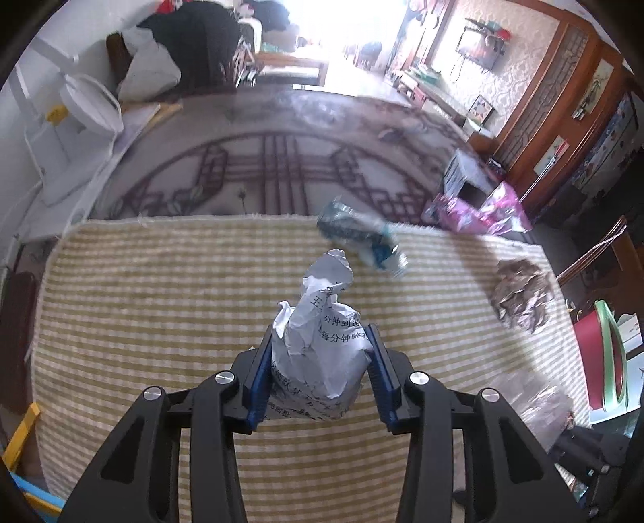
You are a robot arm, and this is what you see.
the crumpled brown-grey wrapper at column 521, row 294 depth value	19.7 cm.
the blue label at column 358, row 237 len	8.5 cm.
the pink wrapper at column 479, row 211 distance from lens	24.4 cm.
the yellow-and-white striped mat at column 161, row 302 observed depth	16.9 cm.
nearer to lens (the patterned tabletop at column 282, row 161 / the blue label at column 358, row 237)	The blue label.
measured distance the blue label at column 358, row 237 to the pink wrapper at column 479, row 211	16.9 cm.
